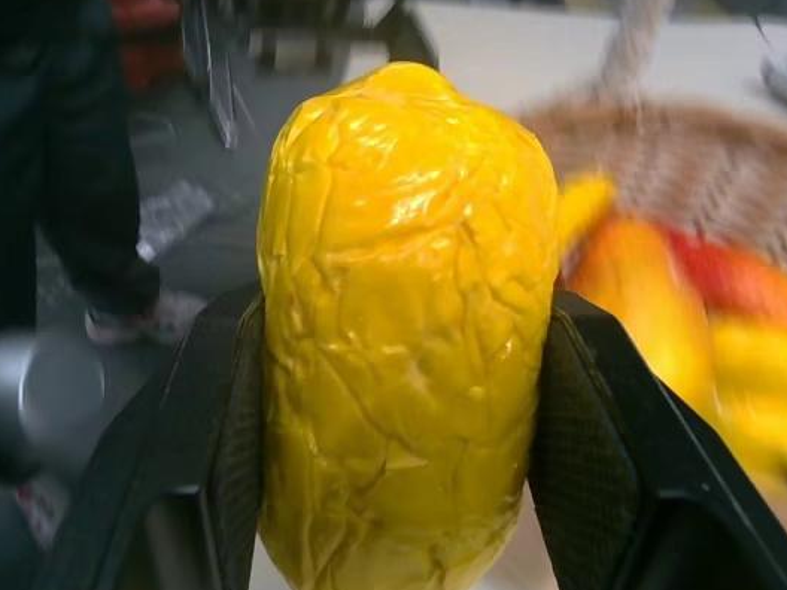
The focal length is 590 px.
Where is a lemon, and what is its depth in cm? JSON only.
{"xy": [397, 334], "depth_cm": 6.8}
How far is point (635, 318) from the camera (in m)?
0.210
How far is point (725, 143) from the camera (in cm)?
26.6
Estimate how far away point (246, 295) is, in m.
0.082
